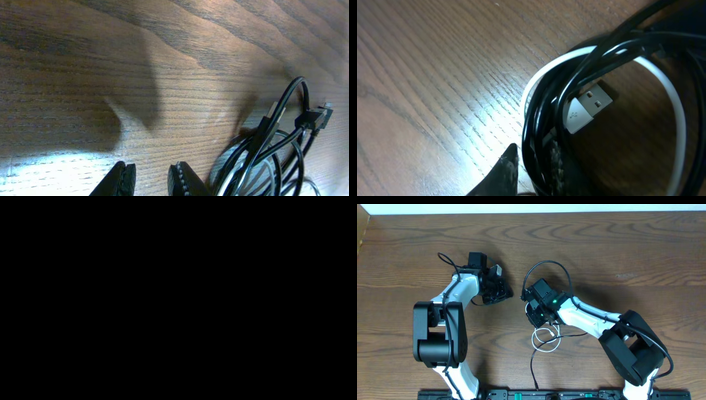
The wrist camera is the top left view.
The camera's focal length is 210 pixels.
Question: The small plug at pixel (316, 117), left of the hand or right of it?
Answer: right

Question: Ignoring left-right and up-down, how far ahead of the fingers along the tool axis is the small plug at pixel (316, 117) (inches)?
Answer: 2.8in

